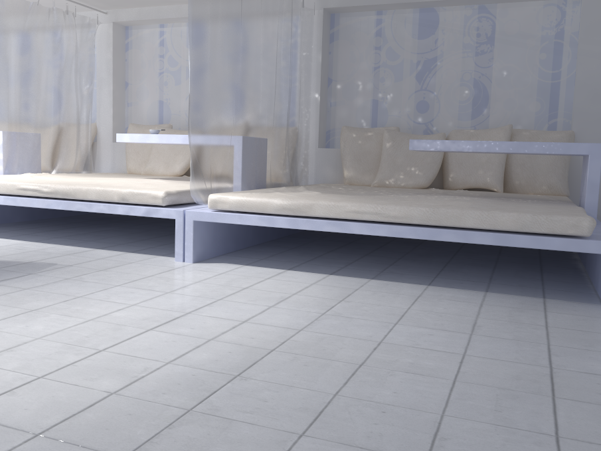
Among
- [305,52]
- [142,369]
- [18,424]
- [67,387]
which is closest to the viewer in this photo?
[18,424]

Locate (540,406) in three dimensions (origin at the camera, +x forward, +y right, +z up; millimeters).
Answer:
(1539, 621, -468)

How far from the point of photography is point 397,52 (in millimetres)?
5000

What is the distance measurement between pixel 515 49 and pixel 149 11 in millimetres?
3352

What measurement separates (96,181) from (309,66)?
2.04 m

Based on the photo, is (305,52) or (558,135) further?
(305,52)

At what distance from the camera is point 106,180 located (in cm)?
415

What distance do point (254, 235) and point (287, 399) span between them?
2.59m

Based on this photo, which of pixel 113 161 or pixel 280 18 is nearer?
pixel 280 18

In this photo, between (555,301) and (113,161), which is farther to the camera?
(113,161)

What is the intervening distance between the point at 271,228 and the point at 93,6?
3099mm

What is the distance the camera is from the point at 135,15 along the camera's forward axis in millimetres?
5678

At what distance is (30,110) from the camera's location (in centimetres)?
503

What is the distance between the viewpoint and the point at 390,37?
5010mm

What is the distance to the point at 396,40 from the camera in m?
4.99

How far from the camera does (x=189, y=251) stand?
3336 millimetres

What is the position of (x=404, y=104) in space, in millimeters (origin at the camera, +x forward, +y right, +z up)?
(5022, 889, 1031)

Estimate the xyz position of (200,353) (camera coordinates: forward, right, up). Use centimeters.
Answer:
(185, -31, -40)

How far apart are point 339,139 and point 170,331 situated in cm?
349

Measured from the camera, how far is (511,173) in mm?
4436

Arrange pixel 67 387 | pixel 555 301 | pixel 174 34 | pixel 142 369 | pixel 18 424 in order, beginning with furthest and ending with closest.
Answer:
pixel 174 34 > pixel 555 301 > pixel 142 369 > pixel 67 387 > pixel 18 424

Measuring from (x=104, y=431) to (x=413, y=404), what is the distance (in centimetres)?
76

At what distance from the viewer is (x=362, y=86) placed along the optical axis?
16.9 feet
